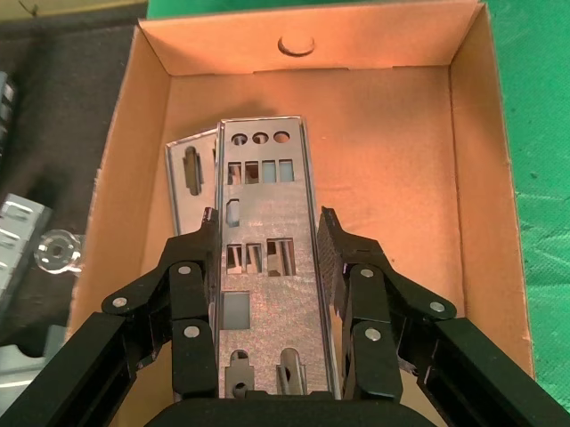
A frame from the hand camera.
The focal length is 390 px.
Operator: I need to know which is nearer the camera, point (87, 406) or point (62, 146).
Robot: Pretty sure it's point (87, 406).
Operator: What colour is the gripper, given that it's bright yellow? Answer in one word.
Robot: Black
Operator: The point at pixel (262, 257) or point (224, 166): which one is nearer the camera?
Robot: Pretty sure it's the point at pixel (262, 257).
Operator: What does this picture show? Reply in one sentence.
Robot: A black robotic gripper is positioned around a flat metal piece with cutouts, over an open cardboard box.
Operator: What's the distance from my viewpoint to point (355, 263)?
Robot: Maybe 12.9 centimeters.
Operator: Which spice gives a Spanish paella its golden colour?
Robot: Saffron
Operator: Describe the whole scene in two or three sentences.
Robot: An open brown cardboard box sits on a surface with green material visible on the right and a dark area on the left. A black two-fingered gripper reaches in from the bottom, with a silver metal piece full of holes between its fingers and another similar piece behind it. More grey parts and a small clear round item lie to the left of the box.
